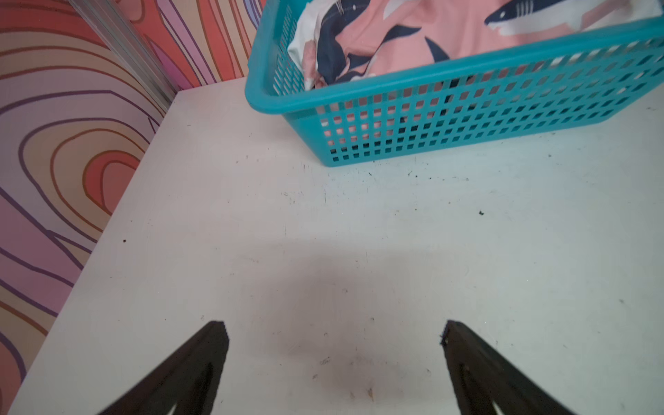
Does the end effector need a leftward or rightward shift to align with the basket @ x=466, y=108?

right

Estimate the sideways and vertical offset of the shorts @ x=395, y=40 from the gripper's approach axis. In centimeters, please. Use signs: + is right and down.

[+4.9, -11.4]

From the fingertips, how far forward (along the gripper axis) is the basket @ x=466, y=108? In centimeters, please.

14.2

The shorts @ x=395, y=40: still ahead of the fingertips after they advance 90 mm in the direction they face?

Yes

